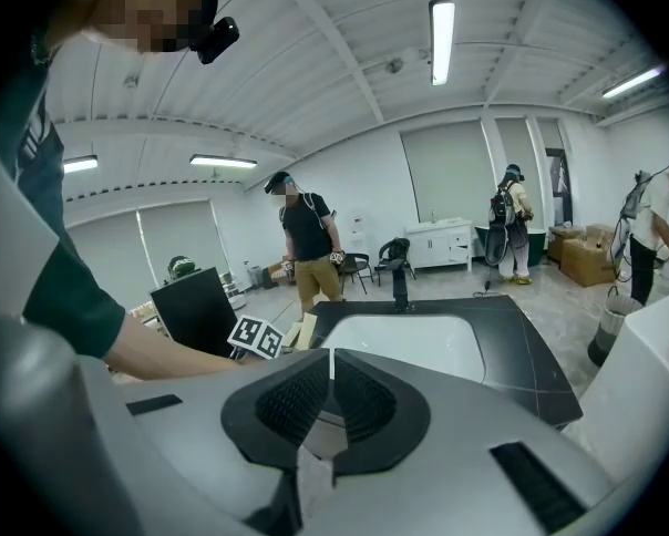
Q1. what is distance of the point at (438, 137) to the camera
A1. 2.21 metres.

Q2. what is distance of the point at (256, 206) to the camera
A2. 4.05 metres.

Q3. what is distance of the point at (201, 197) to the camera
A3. 3.07 metres.

